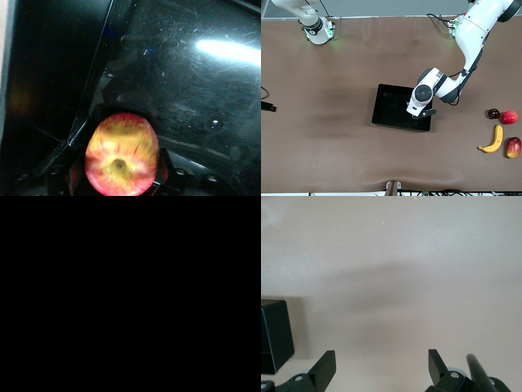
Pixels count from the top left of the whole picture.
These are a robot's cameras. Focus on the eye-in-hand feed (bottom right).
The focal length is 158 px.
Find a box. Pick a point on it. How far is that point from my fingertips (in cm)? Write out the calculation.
Where the fingertips would meet: pixel (382, 352), depth ≈ 16.4 cm
Box: pixel (275, 335), depth ≈ 51.1 cm
Forward = object depth - fingertip depth = 51.1 - 16.4 = 34.7 cm
Right of the fingertips ≈ -37.2 cm
Down from the fingertips ≈ 7.2 cm
Total distance = √(forward² + right² + down²) = √(34.7² + (-37.2)² + 7.2²) = 51.4 cm
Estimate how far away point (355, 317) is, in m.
0.57
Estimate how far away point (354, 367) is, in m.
0.61
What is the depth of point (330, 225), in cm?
50.2
